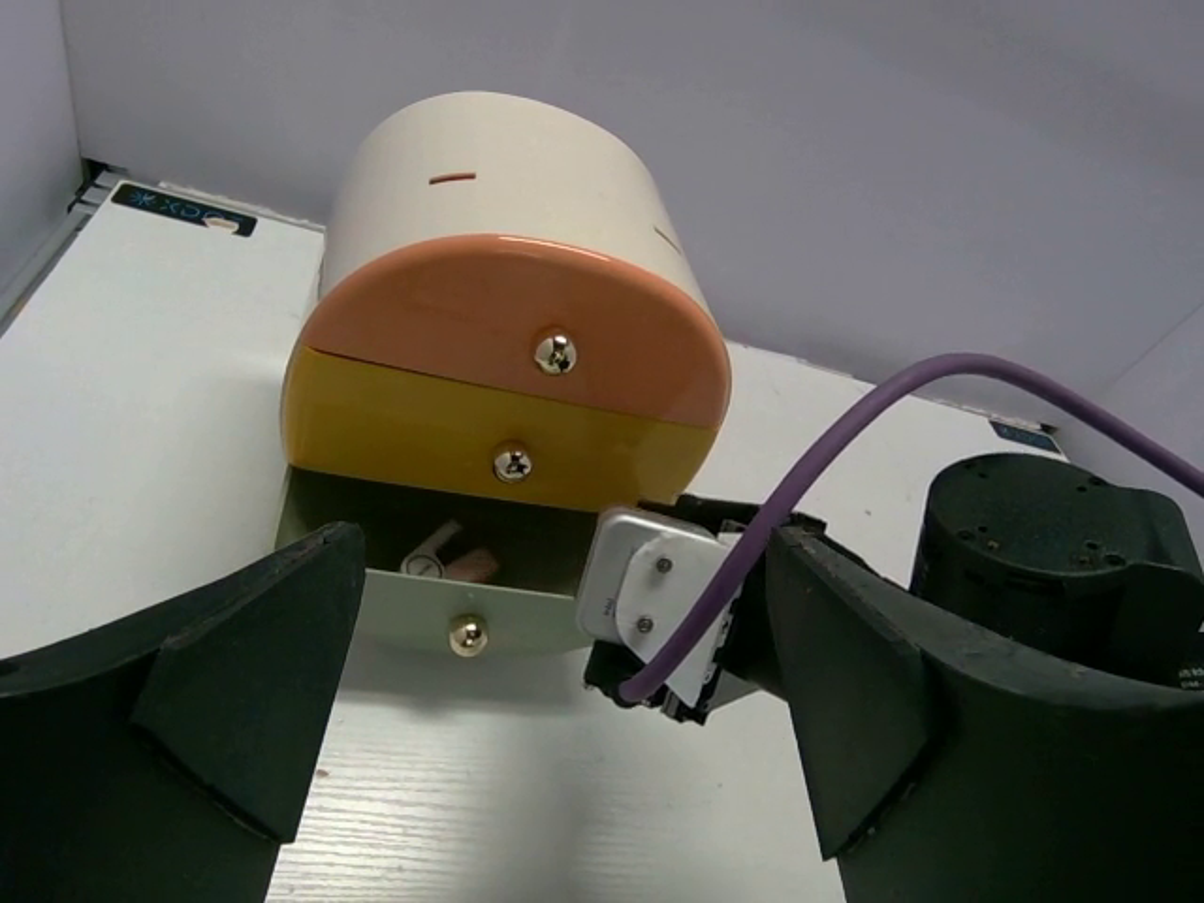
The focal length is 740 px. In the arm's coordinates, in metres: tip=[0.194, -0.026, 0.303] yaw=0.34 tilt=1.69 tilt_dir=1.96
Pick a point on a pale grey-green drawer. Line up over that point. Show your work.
Pale grey-green drawer: pixel (403, 612)
Spot straight below the gripper: below the picture
Gap right in the picture: about -0.009 m
Gap up in the picture: about 0.130 m
Picture right, in the arm's axes = (cos(yaw), sin(yaw)) = (cos(0.34), sin(0.34)) = (0.943, 0.333)
Picture up, in the arm's axes = (-sin(yaw), cos(yaw)) = (-0.333, 0.943)
Move = gap right * picture right + gap up * picture up = -0.009 * (0.943, 0.333) + 0.130 * (-0.333, 0.943) = (-0.052, 0.120) m
New position = tip + move = (0.194, -0.026) + (-0.052, 0.120) = (0.142, 0.094) m
Length of the move = sqrt((-0.052)^2 + 0.120^2) = 0.131 m
Lined up before the move (within 0.02 m)? 0.131 >= 0.02, so no
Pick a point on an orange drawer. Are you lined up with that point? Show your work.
Orange drawer: pixel (471, 318)
Spot straight below the gripper: below the picture
Gap right in the picture: about -0.021 m
Gap up in the picture: about 0.184 m
Picture right, in the arm's axes = (cos(yaw), sin(yaw)) = (cos(0.34), sin(0.34)) = (0.943, 0.333)
Picture up, in the arm's axes = (-sin(yaw), cos(yaw)) = (-0.333, 0.943)
Move = gap right * picture right + gap up * picture up = -0.021 * (0.943, 0.333) + 0.184 * (-0.333, 0.943) = (-0.081, 0.167) m
New position = tip + move = (0.194, -0.026) + (-0.081, 0.167) = (0.113, 0.141) m
Length of the move = sqrt((-0.081)^2 + 0.167^2) = 0.186 m
Lined up (within 0.02 m)? 0.186 >= 0.02, so no
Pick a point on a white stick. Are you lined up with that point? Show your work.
White stick: pixel (427, 542)
Spot straight below the gripper: below the picture
Gap right in the picture: about -0.005 m
Gap up in the picture: about 0.179 m
Picture right, in the arm's axes = (cos(yaw), sin(yaw)) = (cos(0.34), sin(0.34)) = (0.943, 0.333)
Picture up, in the arm's axes = (-sin(yaw), cos(yaw)) = (-0.333, 0.943)
Move = gap right * picture right + gap up * picture up = -0.005 * (0.943, 0.333) + 0.179 * (-0.333, 0.943) = (-0.064, 0.167) m
New position = tip + move = (0.194, -0.026) + (-0.064, 0.167) = (0.130, 0.141) m
Length of the move = sqrt((-0.064)^2 + 0.167^2) = 0.179 m
Lined up (within 0.02 m)? 0.179 >= 0.02, so no
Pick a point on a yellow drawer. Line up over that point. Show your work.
Yellow drawer: pixel (414, 424)
Spot straight below the gripper: below the picture
Gap right in the picture: about -0.031 m
Gap up in the picture: about 0.179 m
Picture right, in the arm's axes = (cos(yaw), sin(yaw)) = (cos(0.34), sin(0.34)) = (0.943, 0.333)
Picture up, in the arm's axes = (-sin(yaw), cos(yaw)) = (-0.333, 0.943)
Move = gap right * picture right + gap up * picture up = -0.031 * (0.943, 0.333) + 0.179 * (-0.333, 0.943) = (-0.089, 0.158) m
New position = tip + move = (0.194, -0.026) + (-0.089, 0.158) = (0.105, 0.132) m
Length of the move = sqrt((-0.089)^2 + 0.158^2) = 0.181 m
Lined up before the move (within 0.02 m)? 0.181 >= 0.02, so no
